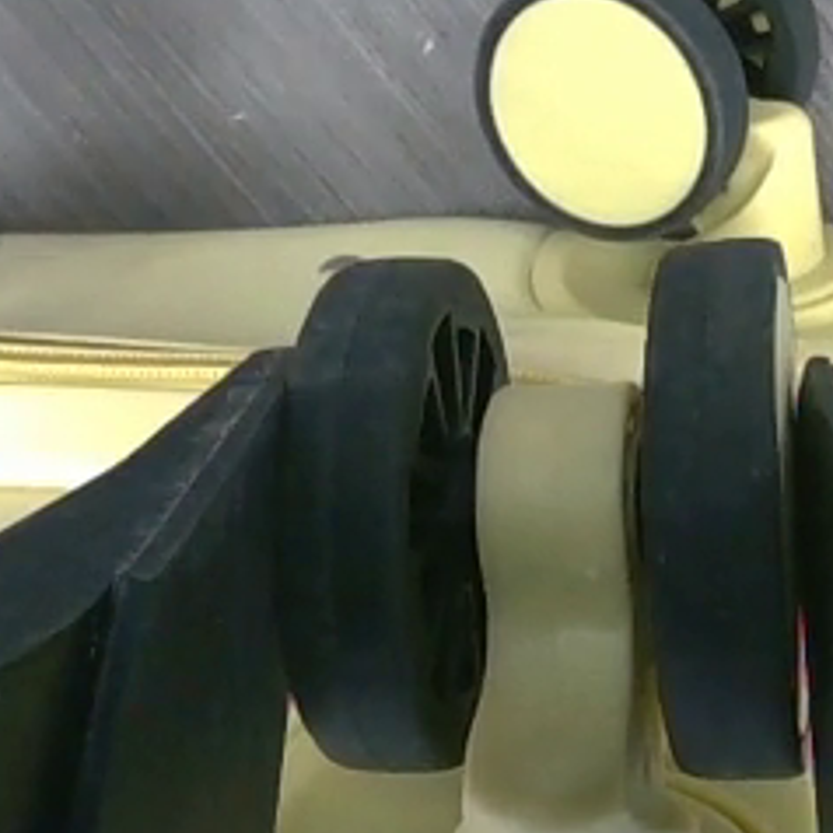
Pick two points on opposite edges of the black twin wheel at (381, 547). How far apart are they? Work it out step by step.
Real size ≈ 5.0 cm
Endpoints: (364, 767), (404, 261)
Size in pixels = √((404 - 364)² + (767 - 261)²) = 508 px
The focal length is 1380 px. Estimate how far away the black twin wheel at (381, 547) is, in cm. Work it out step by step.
Distance from the camera = focal length · real size / size in pixels = 1380 · 5.0 / 508 = 13.6 cm
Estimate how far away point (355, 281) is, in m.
0.14
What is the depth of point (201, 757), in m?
0.10
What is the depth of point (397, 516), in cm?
12.6
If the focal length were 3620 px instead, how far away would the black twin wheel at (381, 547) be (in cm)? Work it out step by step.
Distance from the camera = focal length · real size / size in pixels = 3620 · 5.0 / 508 = 35.6 cm
